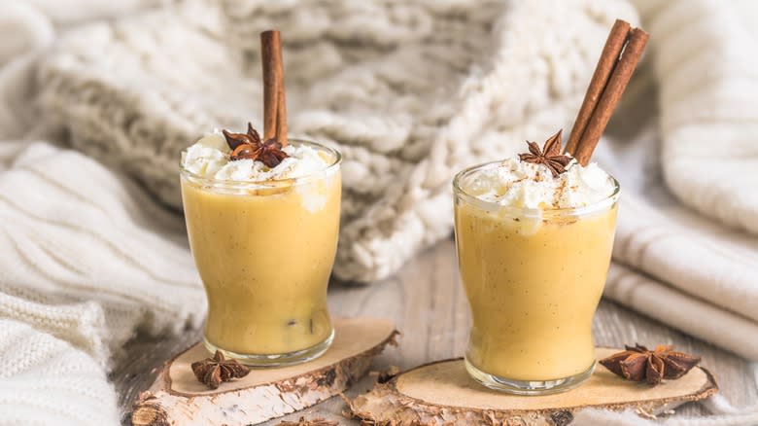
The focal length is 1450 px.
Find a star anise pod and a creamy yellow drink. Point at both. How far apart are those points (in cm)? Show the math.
Star anise pod: at (650, 363), depth: about 60.1 cm
Creamy yellow drink: at (534, 269), depth: about 58.1 cm
Gap in the image plane: about 6.4 cm
Depth gap = 60.1 - 58.1 = 2.0 cm
Total distance = sqrt(gap in the image plane^2 + depth gap^2) = sqrt(6.4^2 + 2.0^2) = 6.7 cm
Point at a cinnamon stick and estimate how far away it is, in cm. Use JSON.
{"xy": [611, 94], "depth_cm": 60.4}
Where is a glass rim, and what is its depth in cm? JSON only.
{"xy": [529, 210], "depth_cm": 56.8}
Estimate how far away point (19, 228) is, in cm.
69.4
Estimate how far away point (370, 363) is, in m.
0.647
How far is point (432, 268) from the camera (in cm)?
76.9
